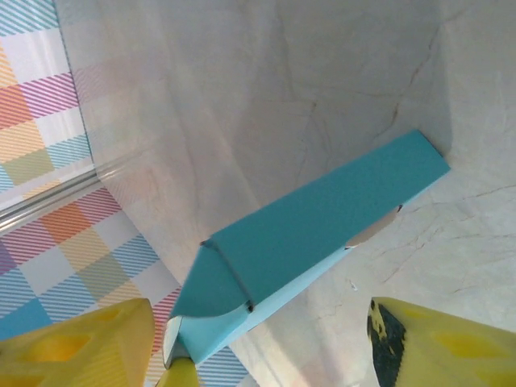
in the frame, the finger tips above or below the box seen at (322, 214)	below
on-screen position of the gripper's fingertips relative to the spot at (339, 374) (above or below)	above
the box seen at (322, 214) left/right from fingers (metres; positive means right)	+0.025
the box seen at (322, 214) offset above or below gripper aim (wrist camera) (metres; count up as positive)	+0.010
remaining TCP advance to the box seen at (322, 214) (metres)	0.041
